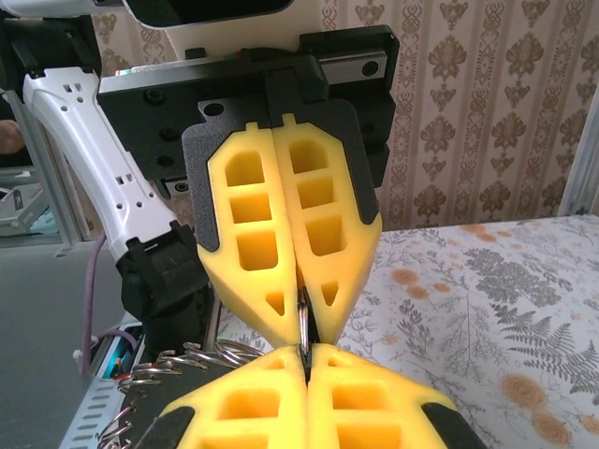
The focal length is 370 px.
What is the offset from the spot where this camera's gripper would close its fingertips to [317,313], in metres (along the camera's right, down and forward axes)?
(0.003, -0.012, 0.001)

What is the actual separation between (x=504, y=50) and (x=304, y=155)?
0.696 m

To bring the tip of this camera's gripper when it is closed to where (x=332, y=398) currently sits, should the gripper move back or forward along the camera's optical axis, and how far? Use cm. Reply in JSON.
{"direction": "back", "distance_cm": 2.4}

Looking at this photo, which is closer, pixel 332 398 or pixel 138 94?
pixel 332 398

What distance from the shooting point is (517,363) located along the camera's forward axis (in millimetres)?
399

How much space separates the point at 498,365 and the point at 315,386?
0.409 meters

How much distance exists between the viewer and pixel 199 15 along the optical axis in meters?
0.104

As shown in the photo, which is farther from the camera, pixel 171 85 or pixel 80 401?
pixel 80 401

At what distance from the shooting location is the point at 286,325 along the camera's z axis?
0.093m

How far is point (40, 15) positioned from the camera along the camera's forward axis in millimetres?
320

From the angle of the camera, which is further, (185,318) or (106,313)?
(106,313)

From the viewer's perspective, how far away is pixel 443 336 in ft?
1.441

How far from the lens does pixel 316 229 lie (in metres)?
0.102

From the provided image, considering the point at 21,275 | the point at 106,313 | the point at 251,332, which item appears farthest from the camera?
the point at 21,275

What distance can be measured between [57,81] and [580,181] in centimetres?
90.8

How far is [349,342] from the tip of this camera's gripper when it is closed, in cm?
36.5

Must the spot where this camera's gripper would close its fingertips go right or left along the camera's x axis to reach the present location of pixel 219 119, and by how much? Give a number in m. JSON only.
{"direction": "left", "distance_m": 0.026}

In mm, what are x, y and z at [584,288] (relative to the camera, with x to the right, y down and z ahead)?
(397, 91, 508)

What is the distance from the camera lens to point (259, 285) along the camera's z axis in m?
0.095

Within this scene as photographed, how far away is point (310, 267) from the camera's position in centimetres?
9.7

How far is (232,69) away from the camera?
115 mm

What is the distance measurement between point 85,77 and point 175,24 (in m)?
0.337

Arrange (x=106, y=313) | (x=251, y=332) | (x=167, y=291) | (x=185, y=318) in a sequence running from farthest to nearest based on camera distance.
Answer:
(x=106, y=313)
(x=251, y=332)
(x=185, y=318)
(x=167, y=291)

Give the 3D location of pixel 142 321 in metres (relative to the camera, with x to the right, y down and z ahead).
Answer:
(-0.173, 0.105, 0.394)

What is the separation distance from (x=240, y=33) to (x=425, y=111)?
24.44 inches

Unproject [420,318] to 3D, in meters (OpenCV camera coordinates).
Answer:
(0.153, 0.122, 0.470)

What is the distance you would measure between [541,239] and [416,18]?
0.436 metres
